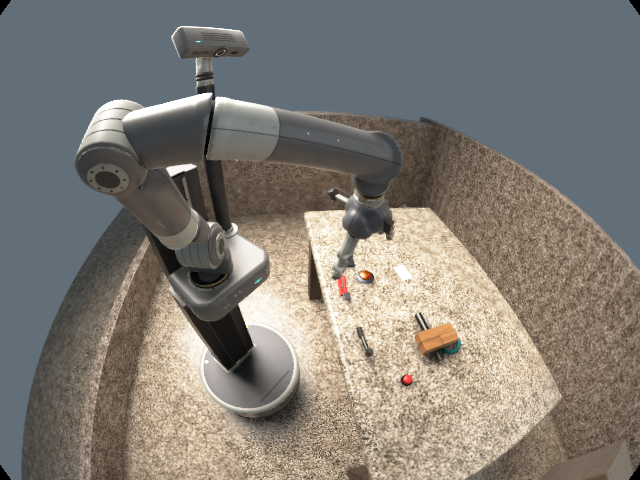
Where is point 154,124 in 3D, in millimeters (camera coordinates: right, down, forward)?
(-178, -124, 188)

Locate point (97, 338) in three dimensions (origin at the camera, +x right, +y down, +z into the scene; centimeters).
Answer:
(-194.1, 85.9, 126.8)

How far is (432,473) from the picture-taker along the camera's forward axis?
1.324 ft

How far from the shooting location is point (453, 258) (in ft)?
3.910

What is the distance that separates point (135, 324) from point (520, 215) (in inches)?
128.43

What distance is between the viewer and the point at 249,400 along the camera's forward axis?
3.294ft

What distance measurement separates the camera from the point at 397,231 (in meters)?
1.359

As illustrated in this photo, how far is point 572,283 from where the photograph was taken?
97.6 cm

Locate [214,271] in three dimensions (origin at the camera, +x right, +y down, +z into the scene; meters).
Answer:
(-0.299, 0.089, 0.619)

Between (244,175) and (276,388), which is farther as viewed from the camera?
(244,175)

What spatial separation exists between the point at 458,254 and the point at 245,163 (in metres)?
2.179

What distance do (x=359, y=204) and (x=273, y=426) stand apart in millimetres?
1398

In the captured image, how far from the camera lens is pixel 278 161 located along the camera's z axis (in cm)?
29.0

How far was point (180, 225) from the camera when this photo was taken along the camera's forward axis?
383 mm

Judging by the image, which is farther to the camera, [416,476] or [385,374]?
[385,374]

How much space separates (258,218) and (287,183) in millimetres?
550

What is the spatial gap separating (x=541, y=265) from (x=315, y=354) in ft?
6.260

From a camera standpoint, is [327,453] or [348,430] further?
[348,430]

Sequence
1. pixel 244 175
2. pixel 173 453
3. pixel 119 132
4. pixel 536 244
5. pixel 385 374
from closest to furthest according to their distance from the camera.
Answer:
pixel 119 132, pixel 385 374, pixel 173 453, pixel 536 244, pixel 244 175

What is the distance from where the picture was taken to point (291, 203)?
2.793 m

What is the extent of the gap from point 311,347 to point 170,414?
1.122 meters

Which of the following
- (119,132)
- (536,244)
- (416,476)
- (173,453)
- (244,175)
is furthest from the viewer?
(244,175)

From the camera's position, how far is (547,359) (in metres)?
1.095
